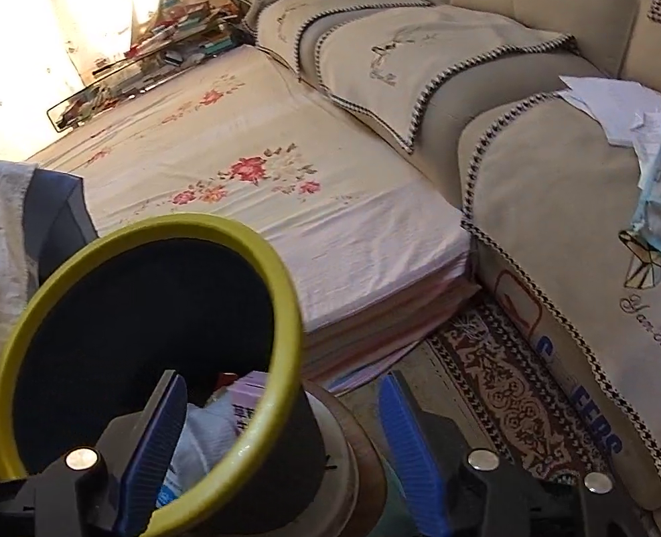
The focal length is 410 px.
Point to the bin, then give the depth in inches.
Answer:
285,309, 8.4 in
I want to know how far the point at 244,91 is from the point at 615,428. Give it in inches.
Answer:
68.2 in
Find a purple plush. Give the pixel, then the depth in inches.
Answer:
Not in this picture
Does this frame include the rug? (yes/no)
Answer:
Yes
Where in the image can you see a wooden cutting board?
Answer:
Not visible
